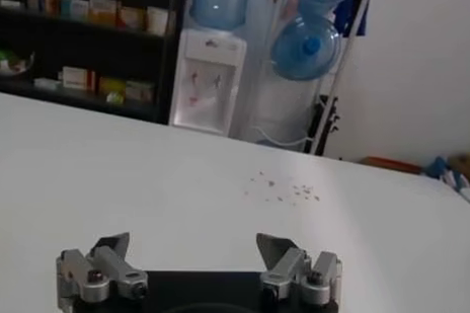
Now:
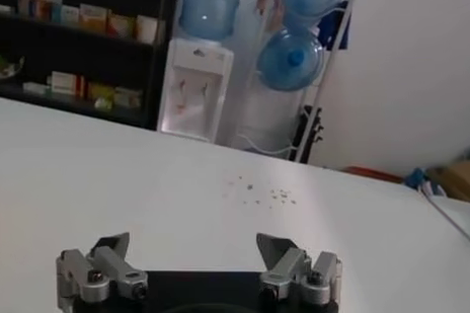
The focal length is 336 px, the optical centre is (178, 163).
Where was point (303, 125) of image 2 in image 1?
[318, 115]
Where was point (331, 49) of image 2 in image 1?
[348, 35]
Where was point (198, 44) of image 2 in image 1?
[209, 34]
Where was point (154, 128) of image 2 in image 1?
[166, 121]
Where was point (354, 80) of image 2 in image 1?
[371, 67]
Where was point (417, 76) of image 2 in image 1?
[439, 61]
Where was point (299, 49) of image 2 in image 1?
[314, 36]
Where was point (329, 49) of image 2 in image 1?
[346, 35]
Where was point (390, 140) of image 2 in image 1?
[409, 128]
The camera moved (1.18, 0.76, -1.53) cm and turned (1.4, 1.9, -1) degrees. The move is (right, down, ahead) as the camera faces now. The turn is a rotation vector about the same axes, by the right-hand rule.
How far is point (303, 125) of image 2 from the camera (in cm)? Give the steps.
In image 1: (318, 115)
Lens distortion: small
Corrected for the turn = (318, 115) rotated by (-1.4, -1.9, 1) degrees = (305, 126)
Parallax in x = 305 − 303 = 2 px, too small to triangulate
Depth by eye ≈ 179.0 cm
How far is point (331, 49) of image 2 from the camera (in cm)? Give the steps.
In image 1: (348, 35)
Lens distortion: small
Corrected for the turn = (348, 35) rotated by (-1.4, -1.9, 1) degrees = (335, 49)
Parallax in x = 335 − 331 = 4 px, too small to triangulate
Depth by eye ≈ 142.5 cm
